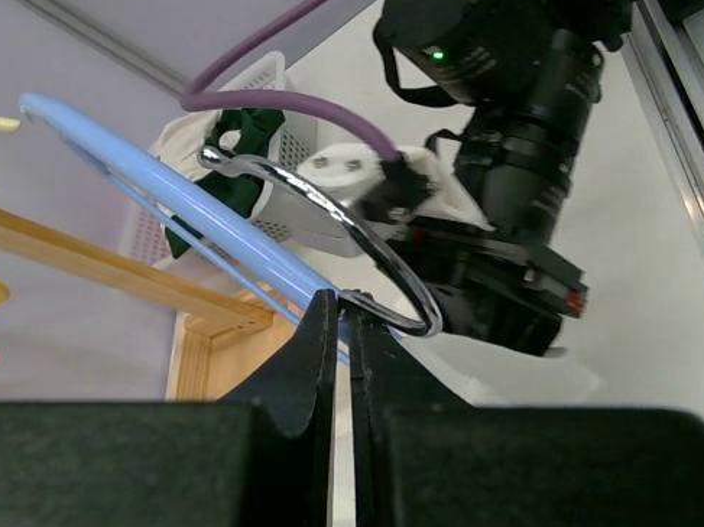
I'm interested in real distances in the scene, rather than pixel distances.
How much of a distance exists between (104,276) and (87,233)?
28.3 centimetres

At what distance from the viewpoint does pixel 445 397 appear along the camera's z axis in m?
0.082

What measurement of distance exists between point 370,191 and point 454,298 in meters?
0.072

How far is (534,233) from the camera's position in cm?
25.0

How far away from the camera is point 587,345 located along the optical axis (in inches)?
17.08

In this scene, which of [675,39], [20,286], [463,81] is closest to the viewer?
[463,81]

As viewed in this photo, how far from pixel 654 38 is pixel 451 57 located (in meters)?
0.364

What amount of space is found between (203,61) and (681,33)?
78.8cm

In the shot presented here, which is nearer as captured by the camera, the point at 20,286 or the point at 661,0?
the point at 661,0

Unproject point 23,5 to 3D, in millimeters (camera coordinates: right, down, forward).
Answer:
(-516, -407, 864)

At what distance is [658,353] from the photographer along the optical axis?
39.7 centimetres

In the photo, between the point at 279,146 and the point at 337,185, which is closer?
the point at 337,185

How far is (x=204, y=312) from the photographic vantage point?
26.03 inches

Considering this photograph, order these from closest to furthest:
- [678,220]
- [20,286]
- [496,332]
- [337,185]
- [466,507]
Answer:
[466,507]
[337,185]
[496,332]
[678,220]
[20,286]

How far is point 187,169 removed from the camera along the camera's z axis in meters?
0.716

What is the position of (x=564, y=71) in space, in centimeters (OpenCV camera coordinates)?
(9.9, -9.0, 25.7)

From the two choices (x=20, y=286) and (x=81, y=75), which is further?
(x=81, y=75)

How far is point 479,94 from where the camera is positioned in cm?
24.9

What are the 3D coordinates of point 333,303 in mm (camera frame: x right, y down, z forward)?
(-4, 9, 134)

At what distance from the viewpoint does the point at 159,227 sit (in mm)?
894

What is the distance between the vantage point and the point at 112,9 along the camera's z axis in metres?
0.902

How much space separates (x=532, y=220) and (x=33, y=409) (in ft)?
0.803

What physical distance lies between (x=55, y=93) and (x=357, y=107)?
48.3 centimetres
